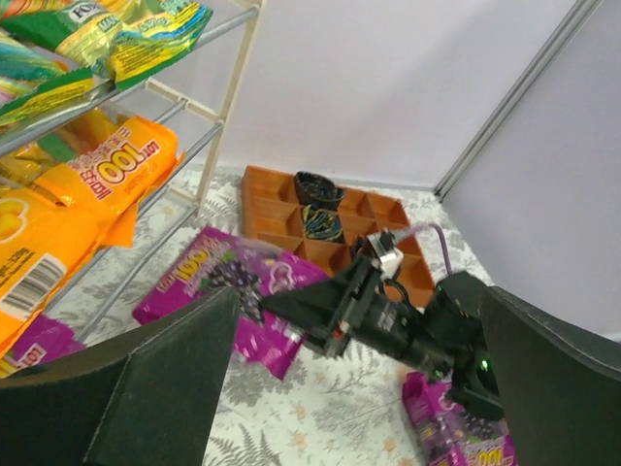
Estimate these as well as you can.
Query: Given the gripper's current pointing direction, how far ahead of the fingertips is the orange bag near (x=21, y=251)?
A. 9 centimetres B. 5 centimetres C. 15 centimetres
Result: A
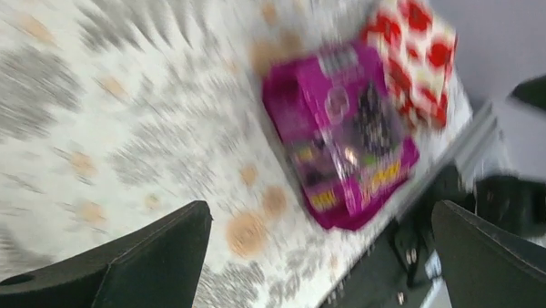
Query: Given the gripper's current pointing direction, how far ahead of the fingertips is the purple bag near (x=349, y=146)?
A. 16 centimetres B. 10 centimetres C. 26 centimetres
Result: A
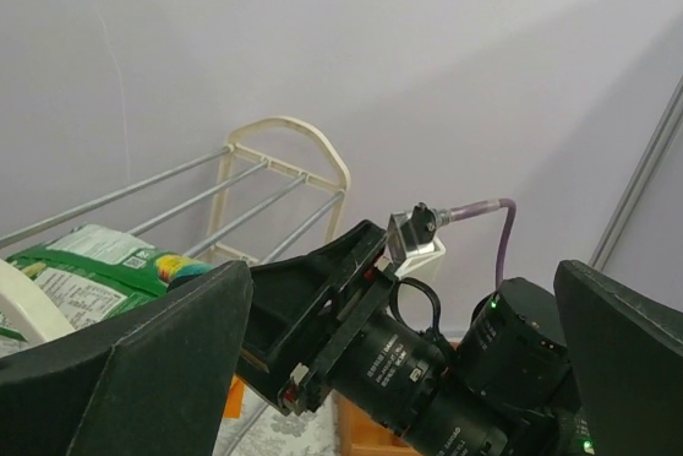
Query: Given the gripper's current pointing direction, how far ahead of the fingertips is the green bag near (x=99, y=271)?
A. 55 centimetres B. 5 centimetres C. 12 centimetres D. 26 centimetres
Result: C
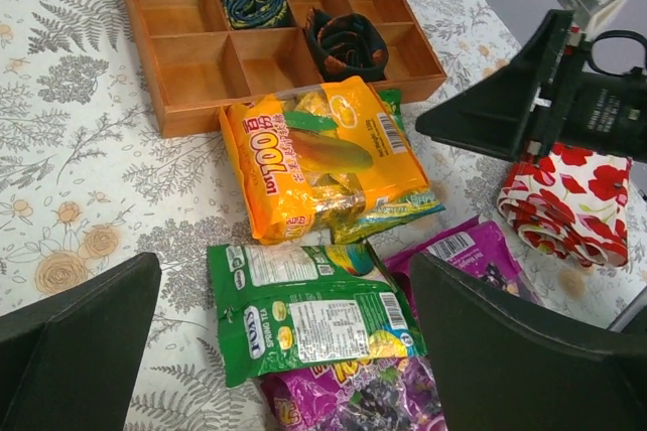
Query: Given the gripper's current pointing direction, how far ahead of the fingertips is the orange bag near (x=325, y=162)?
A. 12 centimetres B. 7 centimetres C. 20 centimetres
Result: C
